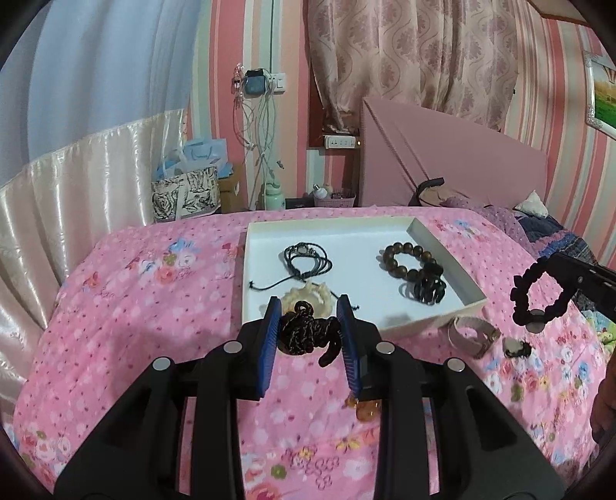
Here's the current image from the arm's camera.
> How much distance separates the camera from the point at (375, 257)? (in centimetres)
39.2 centimetres
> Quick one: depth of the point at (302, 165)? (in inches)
43.0 inches
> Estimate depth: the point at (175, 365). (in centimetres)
6.5 centimetres
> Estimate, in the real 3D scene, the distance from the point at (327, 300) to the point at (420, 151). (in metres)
1.057 metres
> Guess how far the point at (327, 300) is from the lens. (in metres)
0.285 metres
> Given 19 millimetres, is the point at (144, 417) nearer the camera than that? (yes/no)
no
